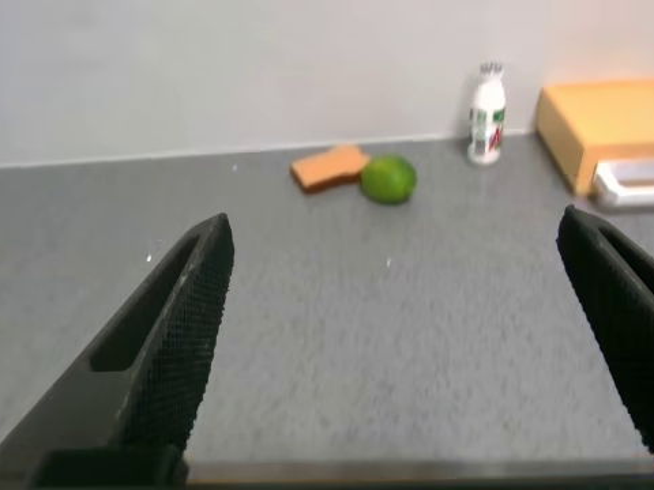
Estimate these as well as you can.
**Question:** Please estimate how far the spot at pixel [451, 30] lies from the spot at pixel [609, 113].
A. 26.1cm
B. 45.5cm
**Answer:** A.

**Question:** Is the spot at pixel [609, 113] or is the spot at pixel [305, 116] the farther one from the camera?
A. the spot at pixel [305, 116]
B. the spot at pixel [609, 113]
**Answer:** A.

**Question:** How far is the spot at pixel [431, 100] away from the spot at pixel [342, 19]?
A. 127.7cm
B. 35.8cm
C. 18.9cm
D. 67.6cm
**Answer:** C.

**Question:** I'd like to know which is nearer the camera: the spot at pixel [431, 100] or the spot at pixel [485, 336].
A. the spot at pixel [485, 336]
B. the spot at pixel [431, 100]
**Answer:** A.

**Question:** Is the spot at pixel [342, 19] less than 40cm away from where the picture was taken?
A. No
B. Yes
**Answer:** A.

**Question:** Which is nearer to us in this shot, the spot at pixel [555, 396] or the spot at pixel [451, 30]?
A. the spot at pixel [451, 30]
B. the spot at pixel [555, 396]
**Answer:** B.

